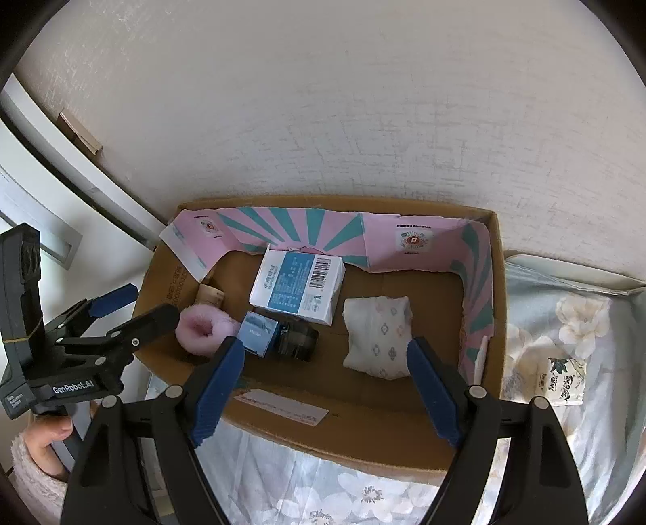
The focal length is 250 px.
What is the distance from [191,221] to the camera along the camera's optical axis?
0.249 m

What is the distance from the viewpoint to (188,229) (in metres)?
0.251

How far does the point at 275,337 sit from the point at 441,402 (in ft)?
0.583

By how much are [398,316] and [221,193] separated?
211mm

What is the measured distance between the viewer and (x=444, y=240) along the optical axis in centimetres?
18.0

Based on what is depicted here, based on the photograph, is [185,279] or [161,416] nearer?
[161,416]

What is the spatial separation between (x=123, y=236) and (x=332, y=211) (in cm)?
29.6

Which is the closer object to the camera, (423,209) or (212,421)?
(212,421)

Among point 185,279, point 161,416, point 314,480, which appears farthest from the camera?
point 185,279

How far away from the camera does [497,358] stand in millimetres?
109

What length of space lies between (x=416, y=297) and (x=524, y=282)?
0.120 meters

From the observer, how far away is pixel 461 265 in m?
0.200

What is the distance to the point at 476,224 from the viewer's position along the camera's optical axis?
0.506 feet

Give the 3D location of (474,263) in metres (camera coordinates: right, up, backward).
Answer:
(0.122, 0.008, -0.174)

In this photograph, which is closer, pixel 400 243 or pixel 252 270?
pixel 400 243

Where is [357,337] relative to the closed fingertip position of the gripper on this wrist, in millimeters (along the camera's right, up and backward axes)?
(28, -19, -80)

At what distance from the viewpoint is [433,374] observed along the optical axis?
0.082 metres

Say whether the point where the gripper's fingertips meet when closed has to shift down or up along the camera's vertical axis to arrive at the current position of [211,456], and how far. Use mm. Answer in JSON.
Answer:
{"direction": "down", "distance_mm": 177}

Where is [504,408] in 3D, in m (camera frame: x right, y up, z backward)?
(0.065, -0.049, -0.061)

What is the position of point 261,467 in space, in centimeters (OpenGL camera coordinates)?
(-6.6, -20.7, -19.8)

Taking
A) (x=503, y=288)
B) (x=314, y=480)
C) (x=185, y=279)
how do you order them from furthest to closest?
(x=185, y=279), (x=314, y=480), (x=503, y=288)

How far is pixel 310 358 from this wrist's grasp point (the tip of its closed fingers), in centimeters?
10.9

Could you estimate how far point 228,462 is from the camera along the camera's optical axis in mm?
201

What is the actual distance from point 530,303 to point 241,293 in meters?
0.319

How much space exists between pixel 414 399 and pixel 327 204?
18.2 cm

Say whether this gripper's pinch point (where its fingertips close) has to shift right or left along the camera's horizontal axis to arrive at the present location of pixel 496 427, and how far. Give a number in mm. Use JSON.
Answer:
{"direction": "right", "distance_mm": 52}

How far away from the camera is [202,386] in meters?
0.074
